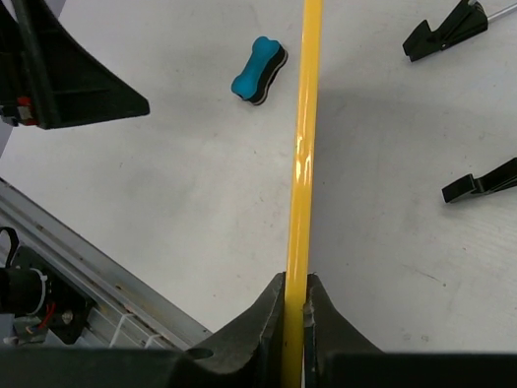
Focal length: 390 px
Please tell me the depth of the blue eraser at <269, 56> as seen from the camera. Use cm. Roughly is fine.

Around 42 centimeters.

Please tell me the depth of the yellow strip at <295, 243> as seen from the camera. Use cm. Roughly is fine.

Around 12 centimeters.

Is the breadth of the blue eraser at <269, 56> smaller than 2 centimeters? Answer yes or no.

no

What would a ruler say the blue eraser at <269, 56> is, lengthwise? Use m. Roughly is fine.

0.07 meters end to end.

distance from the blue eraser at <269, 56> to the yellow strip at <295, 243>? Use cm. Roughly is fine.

About 37 centimeters, straight-line.

